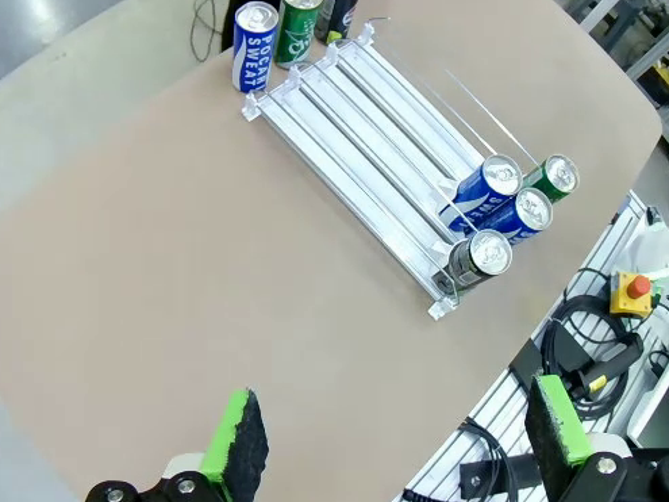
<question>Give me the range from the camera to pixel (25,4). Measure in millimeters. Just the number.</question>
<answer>1585</answer>
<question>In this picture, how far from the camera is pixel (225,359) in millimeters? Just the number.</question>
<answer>550</answer>
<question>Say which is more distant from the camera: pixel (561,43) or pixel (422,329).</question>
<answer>pixel (561,43)</answer>
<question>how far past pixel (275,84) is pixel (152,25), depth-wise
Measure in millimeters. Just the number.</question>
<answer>1010</answer>
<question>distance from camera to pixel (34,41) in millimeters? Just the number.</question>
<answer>1549</answer>
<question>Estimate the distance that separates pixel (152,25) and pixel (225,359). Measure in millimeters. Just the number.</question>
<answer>1612</answer>
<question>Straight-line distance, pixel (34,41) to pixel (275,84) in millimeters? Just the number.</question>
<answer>1533</answer>
